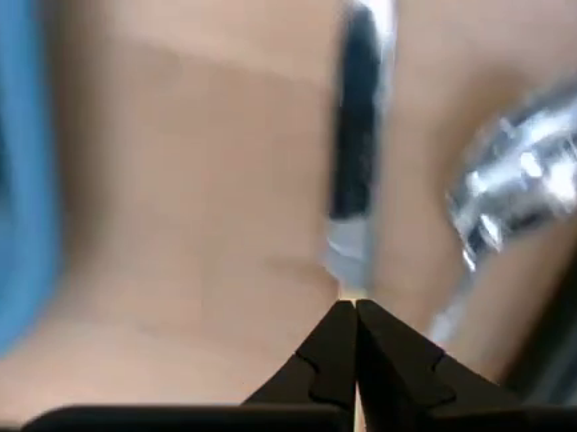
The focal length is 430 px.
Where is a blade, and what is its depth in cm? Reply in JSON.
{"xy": [365, 68], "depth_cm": 13.1}
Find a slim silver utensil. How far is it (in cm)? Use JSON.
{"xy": [549, 151], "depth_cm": 13.1}
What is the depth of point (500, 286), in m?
0.17
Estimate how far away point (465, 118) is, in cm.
14.1
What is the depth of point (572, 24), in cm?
13.0
